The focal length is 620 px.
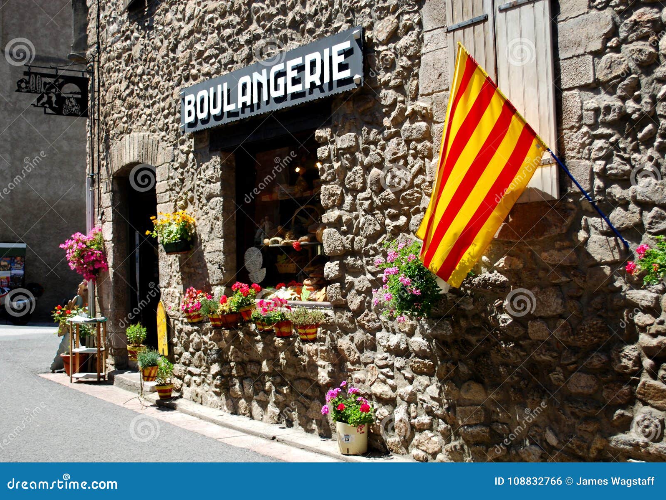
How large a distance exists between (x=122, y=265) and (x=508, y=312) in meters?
6.68

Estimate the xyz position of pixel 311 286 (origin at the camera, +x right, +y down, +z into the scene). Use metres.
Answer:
(-0.22, 0.38, 6.47)

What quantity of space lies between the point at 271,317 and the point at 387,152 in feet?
6.77

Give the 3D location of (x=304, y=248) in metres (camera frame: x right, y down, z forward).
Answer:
(-0.31, -0.01, 6.77)

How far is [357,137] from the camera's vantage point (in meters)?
5.56

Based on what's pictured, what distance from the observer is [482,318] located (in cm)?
459

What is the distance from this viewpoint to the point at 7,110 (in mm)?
18578

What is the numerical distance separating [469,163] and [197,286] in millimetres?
4502

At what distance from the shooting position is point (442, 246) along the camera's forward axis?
4.13m

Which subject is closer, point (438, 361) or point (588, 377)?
point (588, 377)

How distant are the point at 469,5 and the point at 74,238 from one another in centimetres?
738

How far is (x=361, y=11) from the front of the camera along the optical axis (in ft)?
18.0

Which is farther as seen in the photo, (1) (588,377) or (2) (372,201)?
(2) (372,201)

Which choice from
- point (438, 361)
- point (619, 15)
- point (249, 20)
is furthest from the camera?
point (249, 20)

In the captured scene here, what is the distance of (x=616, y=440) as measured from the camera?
12.6ft

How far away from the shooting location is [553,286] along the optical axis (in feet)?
13.7

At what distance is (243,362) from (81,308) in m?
4.16

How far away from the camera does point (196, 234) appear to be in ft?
24.8

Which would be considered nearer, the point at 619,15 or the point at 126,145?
the point at 619,15

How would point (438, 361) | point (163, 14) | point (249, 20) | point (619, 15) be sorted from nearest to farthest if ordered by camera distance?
1. point (619, 15)
2. point (438, 361)
3. point (249, 20)
4. point (163, 14)

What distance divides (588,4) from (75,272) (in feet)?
60.1

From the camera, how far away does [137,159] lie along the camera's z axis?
8617mm

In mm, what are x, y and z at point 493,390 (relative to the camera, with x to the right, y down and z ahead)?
(1157, 1011, 4484)
